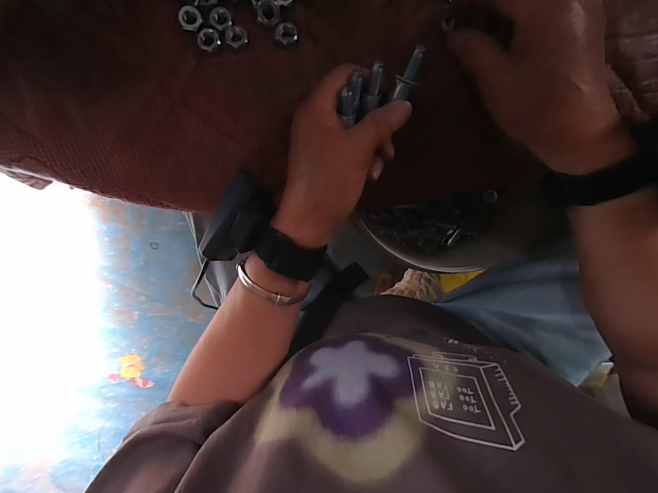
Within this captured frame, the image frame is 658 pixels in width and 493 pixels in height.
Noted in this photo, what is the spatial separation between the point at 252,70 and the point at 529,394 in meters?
0.294

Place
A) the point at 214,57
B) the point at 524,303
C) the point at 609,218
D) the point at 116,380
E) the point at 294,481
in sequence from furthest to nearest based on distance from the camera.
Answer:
the point at 116,380 > the point at 524,303 > the point at 214,57 > the point at 609,218 > the point at 294,481

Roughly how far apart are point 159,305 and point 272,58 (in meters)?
0.761

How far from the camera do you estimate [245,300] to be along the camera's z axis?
222mm

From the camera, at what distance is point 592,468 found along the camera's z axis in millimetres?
154

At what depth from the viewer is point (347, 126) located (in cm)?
20.3

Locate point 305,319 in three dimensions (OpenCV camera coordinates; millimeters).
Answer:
(-28, 85, 344)

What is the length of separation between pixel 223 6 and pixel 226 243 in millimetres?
172

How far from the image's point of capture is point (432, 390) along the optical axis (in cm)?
19.1

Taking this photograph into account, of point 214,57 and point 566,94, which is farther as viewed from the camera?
point 214,57

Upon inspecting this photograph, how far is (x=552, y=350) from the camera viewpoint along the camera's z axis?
32.2cm

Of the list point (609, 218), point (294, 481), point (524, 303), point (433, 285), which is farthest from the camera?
point (433, 285)

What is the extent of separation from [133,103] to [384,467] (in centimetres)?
29.4

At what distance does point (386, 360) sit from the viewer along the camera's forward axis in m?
0.210

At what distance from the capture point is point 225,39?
21.6cm

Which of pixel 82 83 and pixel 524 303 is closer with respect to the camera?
pixel 82 83

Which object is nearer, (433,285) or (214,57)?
(214,57)

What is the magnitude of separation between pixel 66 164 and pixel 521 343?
46.4 centimetres

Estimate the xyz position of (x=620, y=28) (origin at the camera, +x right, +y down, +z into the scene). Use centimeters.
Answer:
(21.1, -15.8, 21.5)

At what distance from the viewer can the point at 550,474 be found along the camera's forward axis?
0.152 metres

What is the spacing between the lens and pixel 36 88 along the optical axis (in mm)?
213

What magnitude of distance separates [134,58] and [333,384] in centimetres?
27.4

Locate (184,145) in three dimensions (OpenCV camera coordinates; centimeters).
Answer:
(-11.7, -8.2, 24.0)
